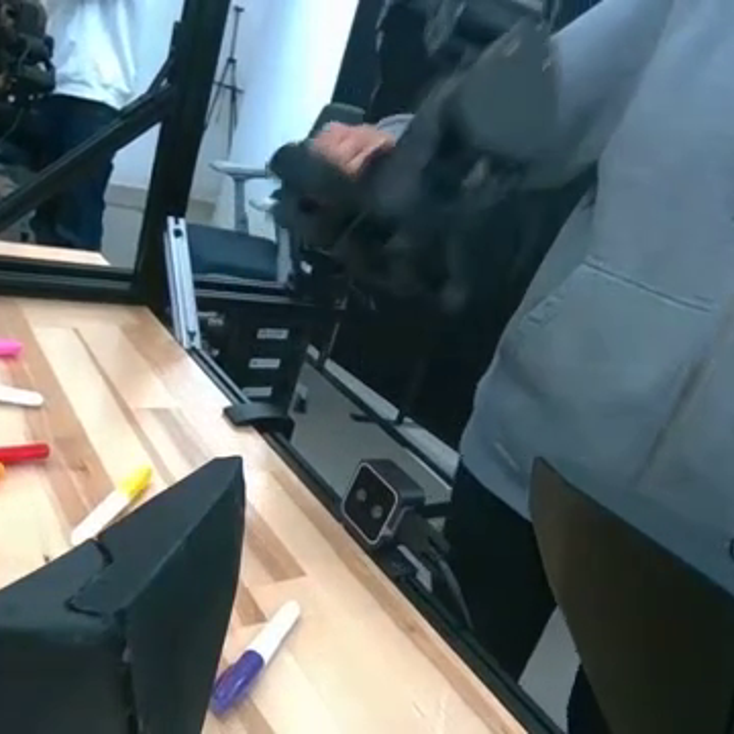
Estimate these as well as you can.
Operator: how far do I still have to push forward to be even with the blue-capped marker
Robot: The blue-capped marker: 0.147 m.
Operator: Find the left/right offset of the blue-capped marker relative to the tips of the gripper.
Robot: Close to 0.057 m to the left.
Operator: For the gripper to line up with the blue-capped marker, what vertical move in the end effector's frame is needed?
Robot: Go 0.188 m down.
